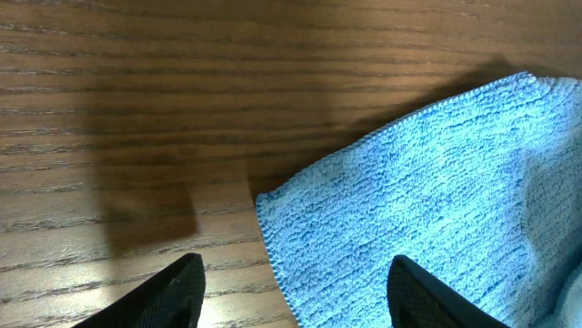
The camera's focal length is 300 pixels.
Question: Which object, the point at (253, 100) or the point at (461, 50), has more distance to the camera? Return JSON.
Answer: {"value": "point at (461, 50)"}

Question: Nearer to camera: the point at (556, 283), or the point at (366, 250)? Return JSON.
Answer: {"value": "point at (366, 250)"}

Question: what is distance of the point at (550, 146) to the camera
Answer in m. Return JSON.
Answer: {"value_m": 0.172}

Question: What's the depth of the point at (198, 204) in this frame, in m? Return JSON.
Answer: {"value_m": 0.109}

